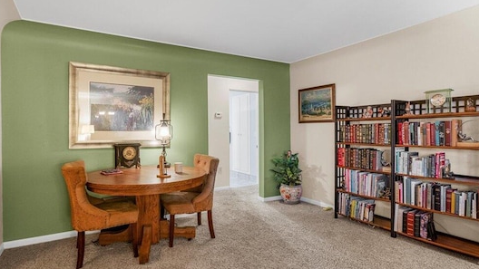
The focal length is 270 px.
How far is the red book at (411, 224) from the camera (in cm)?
308.0
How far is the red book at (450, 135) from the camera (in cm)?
282.8
